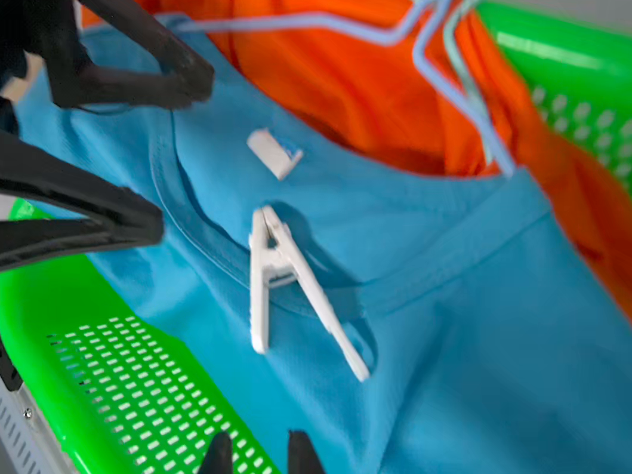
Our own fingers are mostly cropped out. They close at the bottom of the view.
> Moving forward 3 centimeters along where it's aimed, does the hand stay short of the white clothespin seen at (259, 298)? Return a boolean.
true
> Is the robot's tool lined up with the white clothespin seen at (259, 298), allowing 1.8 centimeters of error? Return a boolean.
true
